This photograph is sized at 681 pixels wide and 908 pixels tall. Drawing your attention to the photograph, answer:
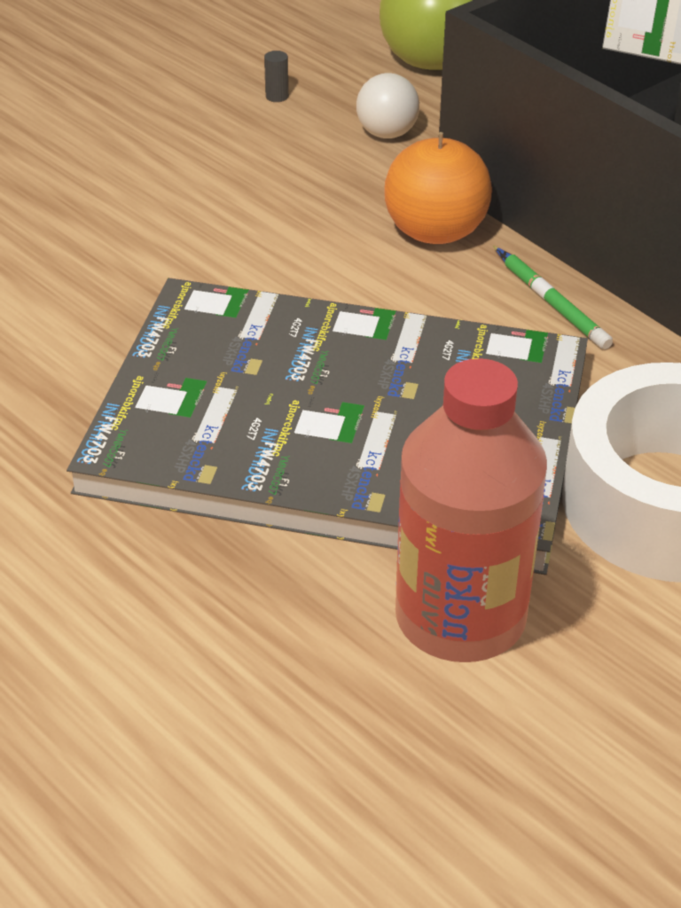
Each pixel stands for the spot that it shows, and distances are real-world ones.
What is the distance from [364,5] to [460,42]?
28.3 centimetres

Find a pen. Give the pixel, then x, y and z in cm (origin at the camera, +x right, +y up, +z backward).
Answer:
[556,300], at (12.6, 9.0, -88.0)

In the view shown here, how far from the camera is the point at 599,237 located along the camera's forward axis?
0.88m

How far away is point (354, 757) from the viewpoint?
2.145ft

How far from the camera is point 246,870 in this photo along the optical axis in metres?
0.61

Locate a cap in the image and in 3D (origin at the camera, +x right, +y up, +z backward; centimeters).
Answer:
(276, 76), at (-4.5, 26.2, -104.4)

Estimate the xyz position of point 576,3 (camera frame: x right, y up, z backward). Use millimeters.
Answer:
(152, 289, -964)

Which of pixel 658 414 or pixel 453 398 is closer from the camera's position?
pixel 453 398

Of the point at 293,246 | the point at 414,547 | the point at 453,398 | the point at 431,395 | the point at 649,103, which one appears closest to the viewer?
the point at 453,398

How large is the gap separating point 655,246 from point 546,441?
151 mm

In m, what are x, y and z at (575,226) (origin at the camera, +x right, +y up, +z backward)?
(0.141, 0.136, -0.896)

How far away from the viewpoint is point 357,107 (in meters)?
1.01

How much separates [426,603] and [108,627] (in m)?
0.15

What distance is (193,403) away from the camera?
2.616 feet

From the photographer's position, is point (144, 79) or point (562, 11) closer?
point (562, 11)

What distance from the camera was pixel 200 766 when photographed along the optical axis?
650 millimetres

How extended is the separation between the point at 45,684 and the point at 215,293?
0.912 ft

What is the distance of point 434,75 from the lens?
1086 millimetres

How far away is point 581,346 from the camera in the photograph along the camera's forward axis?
834 millimetres
